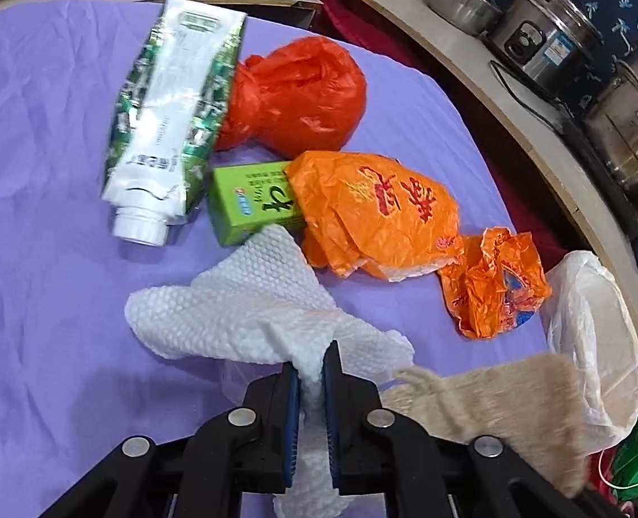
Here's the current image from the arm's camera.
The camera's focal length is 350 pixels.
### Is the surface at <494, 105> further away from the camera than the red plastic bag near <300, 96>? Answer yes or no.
Yes.

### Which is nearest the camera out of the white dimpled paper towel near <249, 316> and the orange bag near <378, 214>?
The white dimpled paper towel.

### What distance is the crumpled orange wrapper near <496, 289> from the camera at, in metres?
0.249 metres.

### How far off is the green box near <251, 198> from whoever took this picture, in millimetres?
189 millimetres.

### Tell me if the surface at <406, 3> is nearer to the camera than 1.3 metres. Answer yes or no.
Yes.

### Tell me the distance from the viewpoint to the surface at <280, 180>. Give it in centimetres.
20.2 centimetres.

